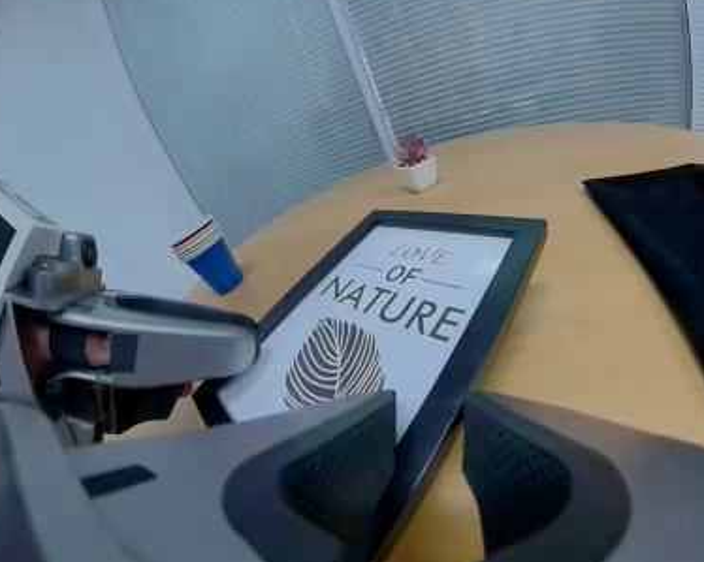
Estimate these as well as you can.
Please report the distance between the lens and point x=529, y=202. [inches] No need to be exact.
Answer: Its depth is about 11 in.
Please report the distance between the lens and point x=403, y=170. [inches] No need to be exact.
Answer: Its depth is about 16 in.
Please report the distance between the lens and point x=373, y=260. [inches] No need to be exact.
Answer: Its depth is about 8 in.
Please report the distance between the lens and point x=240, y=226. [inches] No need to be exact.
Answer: Its depth is about 58 in.
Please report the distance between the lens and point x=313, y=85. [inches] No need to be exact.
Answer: Its depth is about 35 in.
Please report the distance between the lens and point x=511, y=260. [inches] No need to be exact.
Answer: Its depth is about 5 in.
